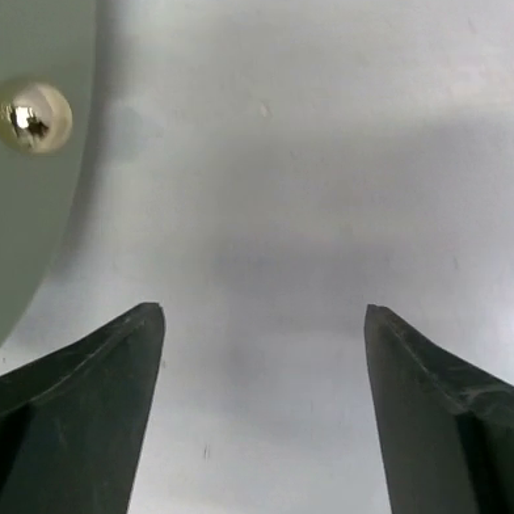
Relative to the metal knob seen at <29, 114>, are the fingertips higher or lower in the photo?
lower
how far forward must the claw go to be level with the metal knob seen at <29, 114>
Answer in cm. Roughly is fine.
roughly 5 centimeters
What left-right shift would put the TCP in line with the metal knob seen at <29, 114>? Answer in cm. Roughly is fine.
7 centimeters left
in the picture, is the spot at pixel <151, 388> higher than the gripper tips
no
